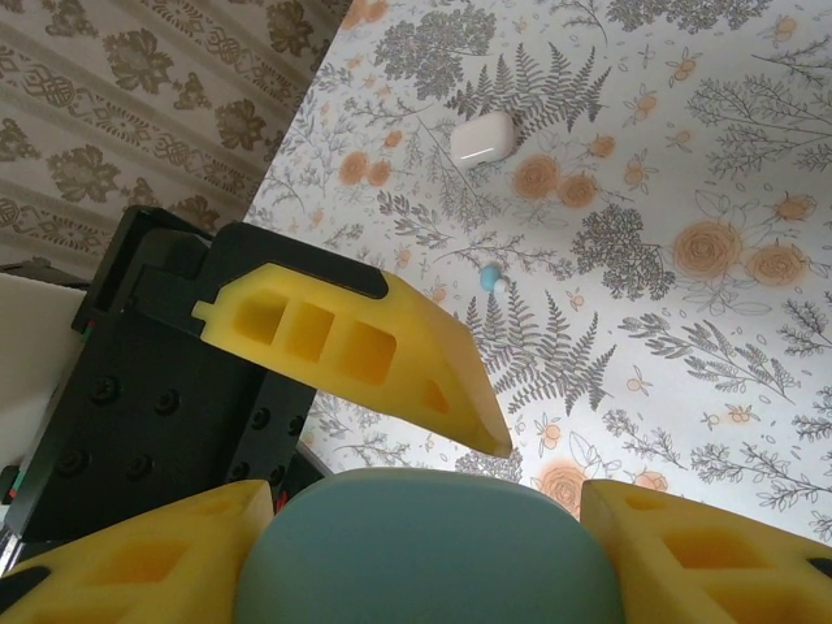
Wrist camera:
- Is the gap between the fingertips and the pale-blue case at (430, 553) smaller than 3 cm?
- yes
